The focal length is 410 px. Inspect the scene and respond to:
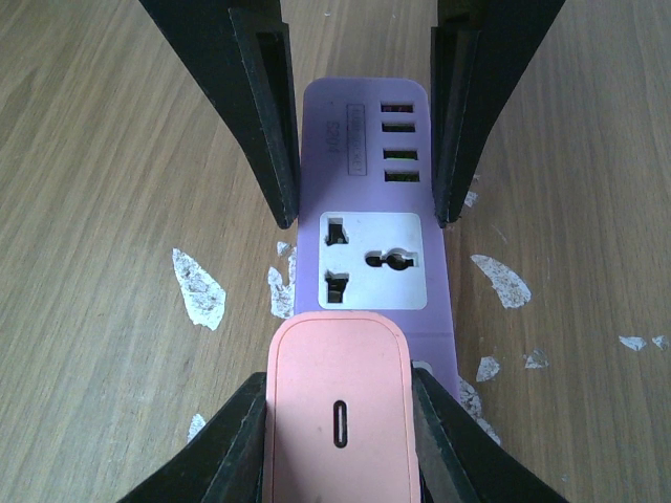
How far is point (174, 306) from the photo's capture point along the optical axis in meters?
0.155

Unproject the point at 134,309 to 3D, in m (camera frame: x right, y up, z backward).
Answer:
(-0.077, -0.021, -0.155)

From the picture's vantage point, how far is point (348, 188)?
0.460 feet

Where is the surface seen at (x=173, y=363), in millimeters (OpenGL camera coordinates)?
(-59, -40, -147)

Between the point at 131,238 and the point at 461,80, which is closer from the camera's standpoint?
the point at 461,80

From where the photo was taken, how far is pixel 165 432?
0.454ft

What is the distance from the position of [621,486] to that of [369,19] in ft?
0.767

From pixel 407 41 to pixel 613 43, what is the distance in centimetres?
11.2

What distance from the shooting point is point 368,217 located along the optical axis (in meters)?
0.136

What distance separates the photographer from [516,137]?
19.1cm

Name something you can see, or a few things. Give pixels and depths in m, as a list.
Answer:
- plug (338, 388): 0.077 m

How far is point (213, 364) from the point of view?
0.484ft

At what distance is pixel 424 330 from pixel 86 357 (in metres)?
0.120

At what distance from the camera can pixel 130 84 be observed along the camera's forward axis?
0.648ft

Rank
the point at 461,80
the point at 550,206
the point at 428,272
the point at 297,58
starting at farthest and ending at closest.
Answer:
the point at 297,58
the point at 550,206
the point at 428,272
the point at 461,80

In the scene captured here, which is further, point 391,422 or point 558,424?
point 558,424

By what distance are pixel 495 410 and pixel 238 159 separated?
144 mm

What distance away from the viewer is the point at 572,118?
19.6 centimetres
